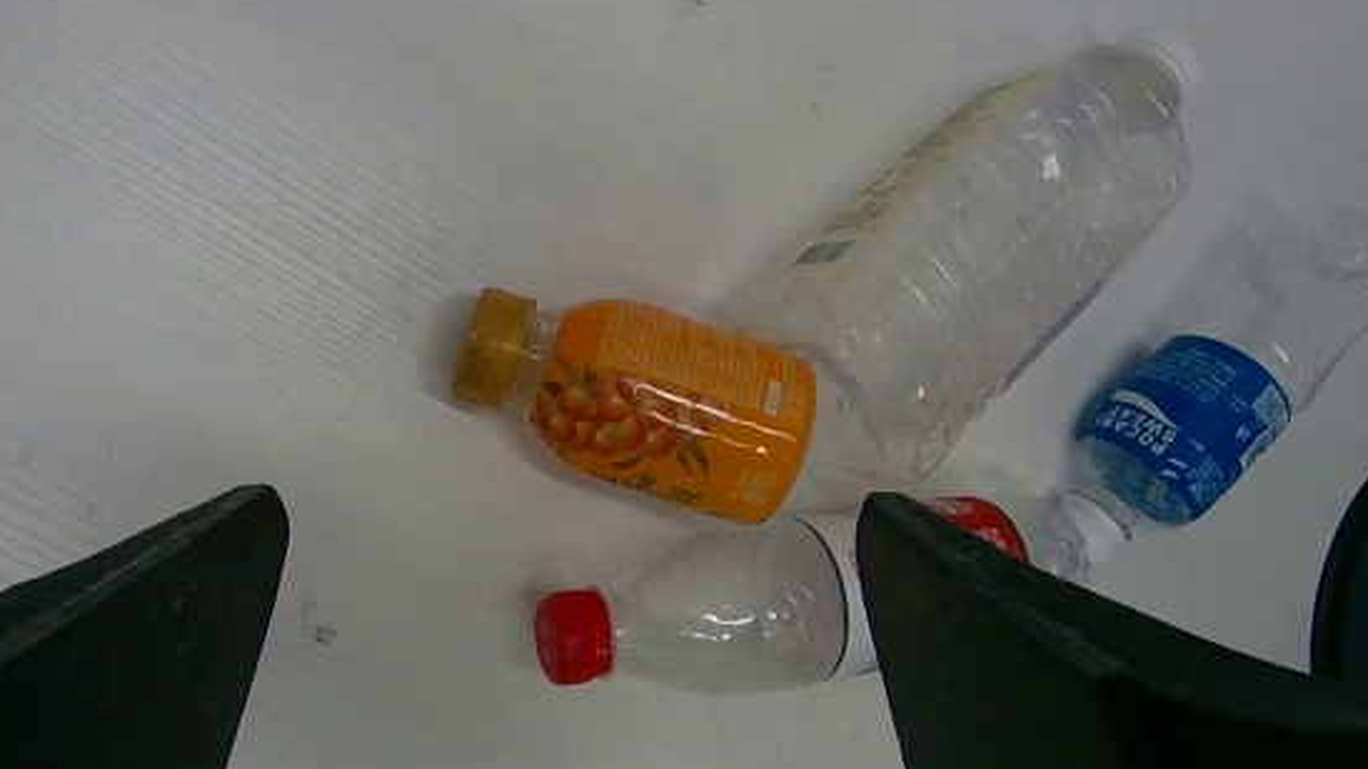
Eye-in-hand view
In real life, the one that is shorter in length out of the red cap at 575,617 and the orange bottle is the red cap.
In this shot, the vertical image direction of the red cap at 575,617 with respect to the orange bottle is down.
